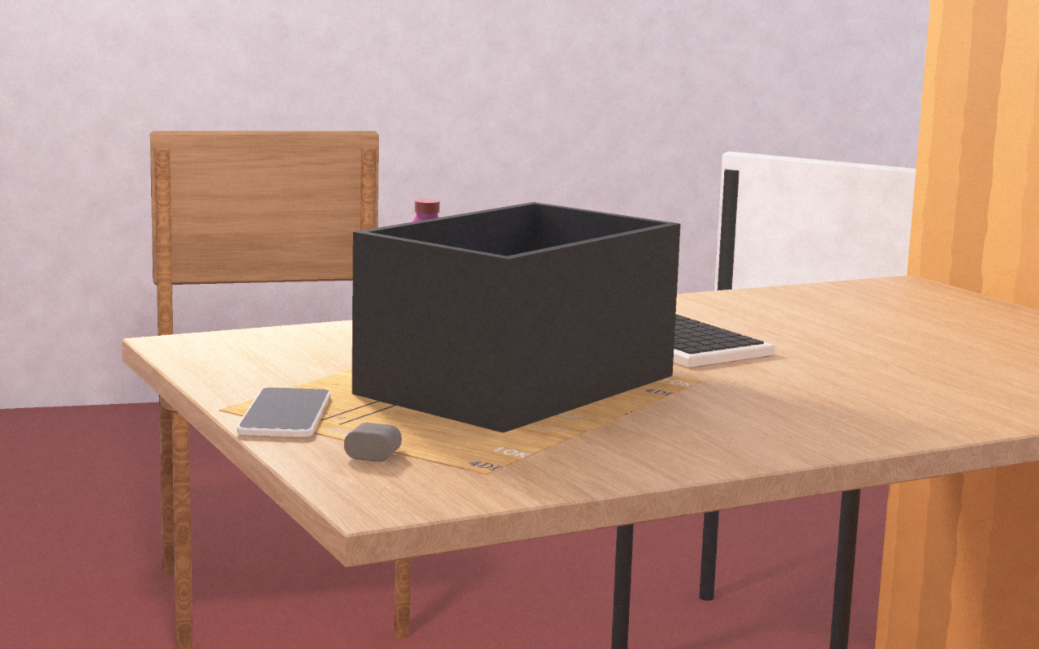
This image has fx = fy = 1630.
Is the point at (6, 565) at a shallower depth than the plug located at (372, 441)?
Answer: nope
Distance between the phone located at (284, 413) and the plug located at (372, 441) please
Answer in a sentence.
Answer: Between the phone located at (284, 413) and the plug located at (372, 441), the distance is 15 cm.
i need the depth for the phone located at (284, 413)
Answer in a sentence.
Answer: From the lens, the phone located at (284, 413) is about 158 cm away.
